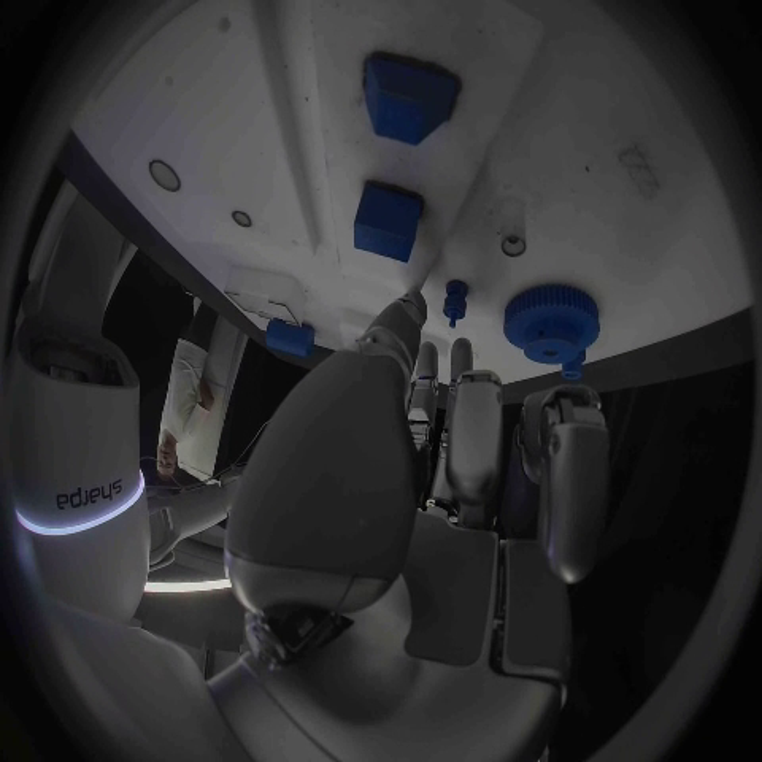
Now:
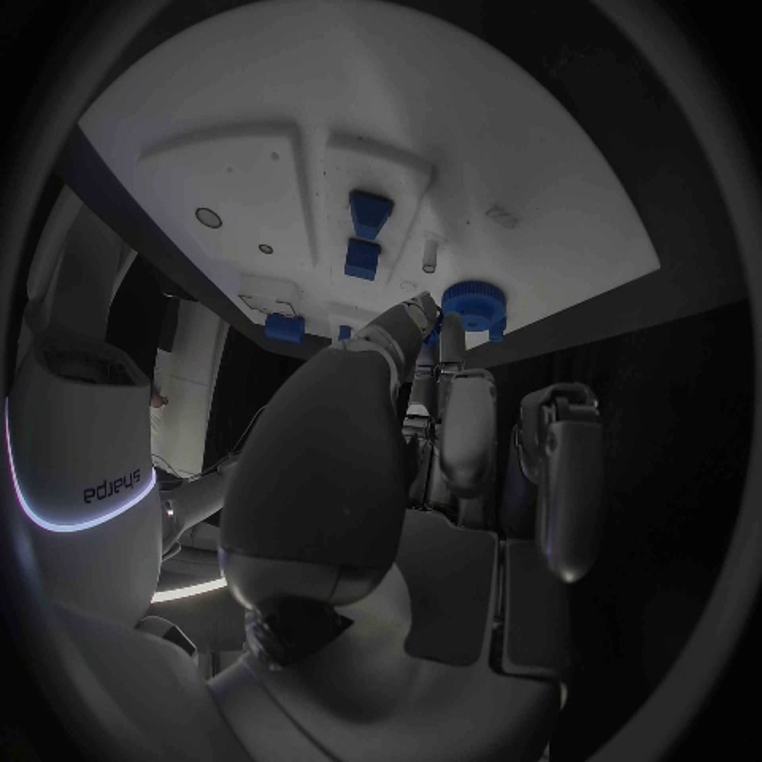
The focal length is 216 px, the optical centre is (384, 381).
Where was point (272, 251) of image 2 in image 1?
[250, 223]
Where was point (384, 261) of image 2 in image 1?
[428, 233]
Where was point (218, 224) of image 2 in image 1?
[176, 185]
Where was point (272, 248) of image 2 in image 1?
[249, 217]
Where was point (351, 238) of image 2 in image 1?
[368, 181]
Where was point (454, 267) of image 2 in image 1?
[537, 257]
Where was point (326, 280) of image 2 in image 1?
[334, 272]
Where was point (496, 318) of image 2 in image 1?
[583, 343]
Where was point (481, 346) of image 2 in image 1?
[538, 378]
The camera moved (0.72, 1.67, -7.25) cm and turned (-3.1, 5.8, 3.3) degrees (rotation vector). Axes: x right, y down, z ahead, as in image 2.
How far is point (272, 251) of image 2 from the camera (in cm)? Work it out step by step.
Same point in image 1: (250, 223)
Lens distortion: too large to triangulate
Depth by eye ≈ 15.4 cm
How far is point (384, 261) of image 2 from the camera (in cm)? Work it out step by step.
Same point in image 1: (428, 233)
Lens distortion: too large to triangulate
Depth by eye ≈ 15.3 cm
